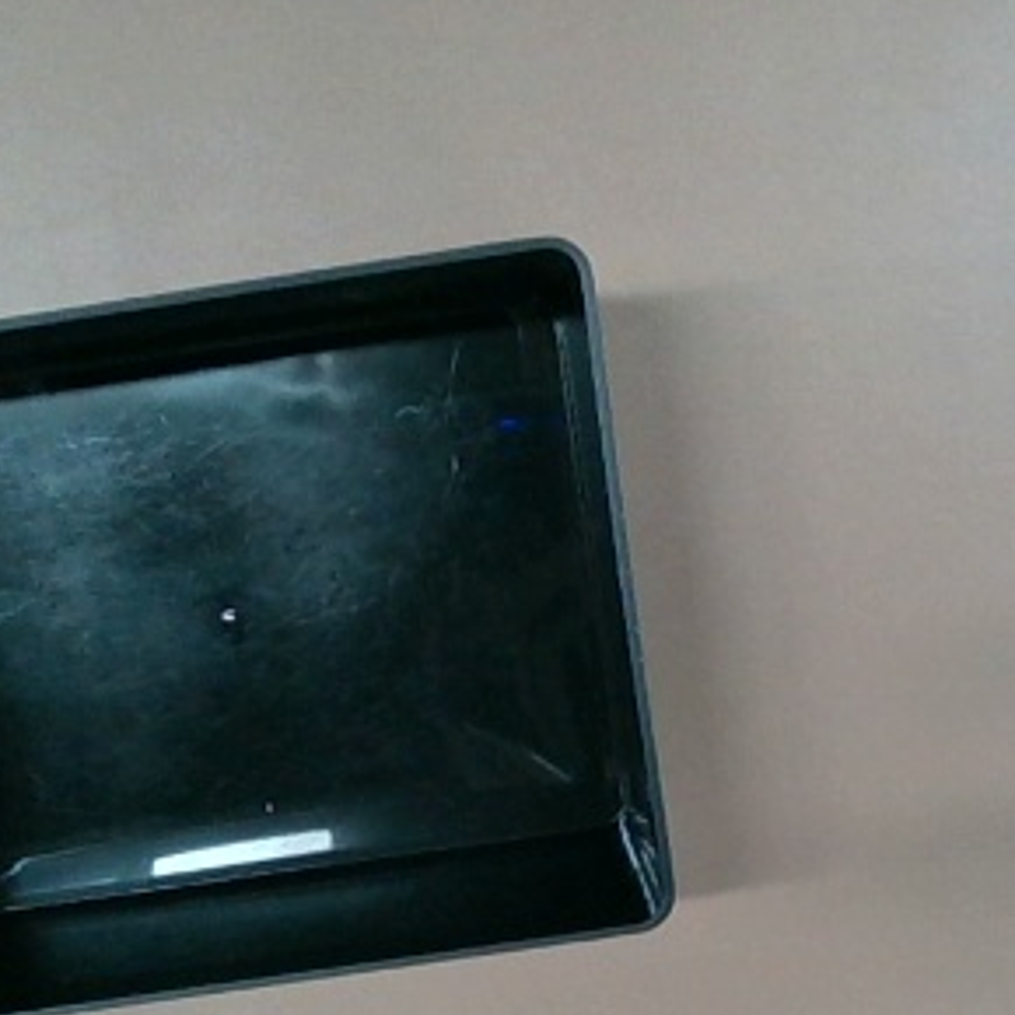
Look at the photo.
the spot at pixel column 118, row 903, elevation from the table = 2.6 cm
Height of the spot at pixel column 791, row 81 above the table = 0.0 cm
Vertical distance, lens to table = 55.3 cm
